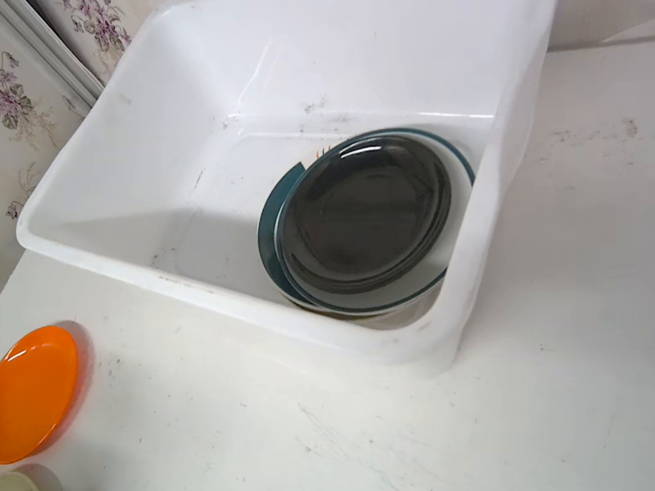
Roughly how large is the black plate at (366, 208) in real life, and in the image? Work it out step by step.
Physical size ~ 15.2 cm
Opposite edges: (316, 287), (415, 139)
Apparent size = sqrt((415 - 316)**2 + (287 - 139)**2) = 178 px
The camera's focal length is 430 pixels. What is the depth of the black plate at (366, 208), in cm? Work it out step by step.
Distance from the camera = focal length * physical size / apparent size = 430 * 15.2 / 178 = 36.7 cm
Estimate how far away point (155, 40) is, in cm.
51.1
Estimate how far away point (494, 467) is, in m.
0.304
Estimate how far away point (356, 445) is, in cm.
34.7
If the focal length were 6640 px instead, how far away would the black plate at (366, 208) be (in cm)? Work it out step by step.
Distance from the camera = focal length * physical size / apparent size = 6640 * 15.2 / 178 = 567.0 cm
